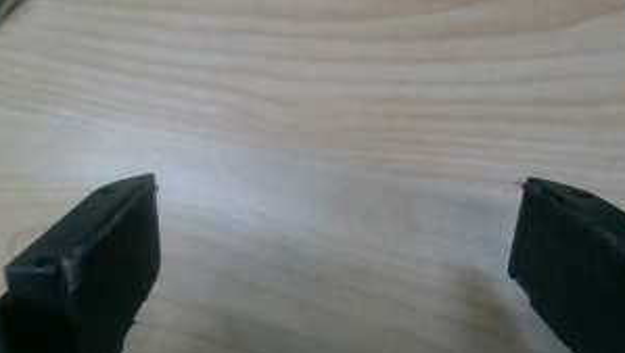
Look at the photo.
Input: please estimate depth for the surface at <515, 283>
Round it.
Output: 0.11 metres, roughly.
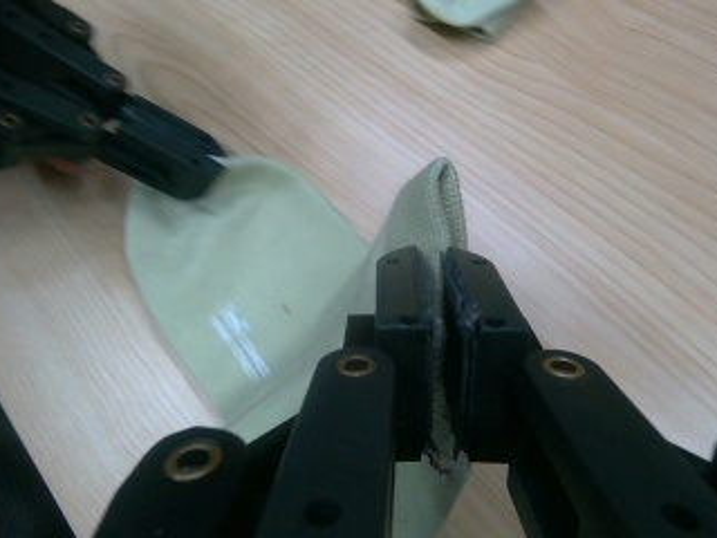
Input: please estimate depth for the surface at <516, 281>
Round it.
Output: 0.18 metres, roughly.
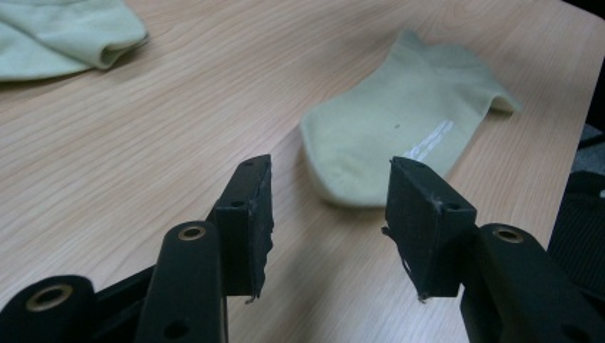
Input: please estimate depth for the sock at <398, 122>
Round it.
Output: 0.19 metres, roughly.
